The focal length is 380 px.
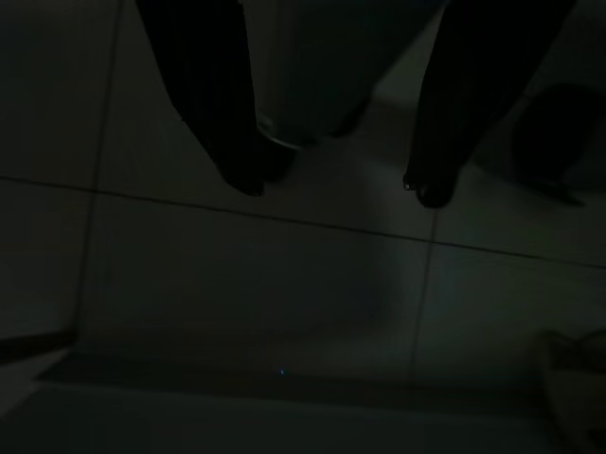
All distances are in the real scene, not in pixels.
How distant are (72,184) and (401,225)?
552 millimetres

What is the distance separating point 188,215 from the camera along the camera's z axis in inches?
24.01

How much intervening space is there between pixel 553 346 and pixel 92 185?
889mm

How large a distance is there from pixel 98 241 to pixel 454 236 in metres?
0.618

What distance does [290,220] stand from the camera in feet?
2.110

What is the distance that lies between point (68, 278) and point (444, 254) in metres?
0.647

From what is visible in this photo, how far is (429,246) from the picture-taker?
69.7cm

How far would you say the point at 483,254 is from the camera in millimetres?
720

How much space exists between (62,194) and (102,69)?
0.207 m

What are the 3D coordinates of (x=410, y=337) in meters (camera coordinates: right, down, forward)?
(0.200, 0.199, 0.709)

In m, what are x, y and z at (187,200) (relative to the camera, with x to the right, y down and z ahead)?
(-0.189, -0.051, 0.609)

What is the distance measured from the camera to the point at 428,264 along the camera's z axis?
70.0 centimetres

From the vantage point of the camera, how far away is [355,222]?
665mm

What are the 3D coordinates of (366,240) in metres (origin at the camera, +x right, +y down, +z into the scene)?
(0.112, 0.016, 0.673)

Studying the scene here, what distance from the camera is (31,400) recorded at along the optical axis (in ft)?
1.635

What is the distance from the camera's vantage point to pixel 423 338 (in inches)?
28.11

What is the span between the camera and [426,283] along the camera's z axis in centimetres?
70.3

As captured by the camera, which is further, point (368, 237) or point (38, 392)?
point (368, 237)

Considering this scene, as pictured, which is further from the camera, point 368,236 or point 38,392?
point 368,236

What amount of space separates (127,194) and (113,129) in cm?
10.5
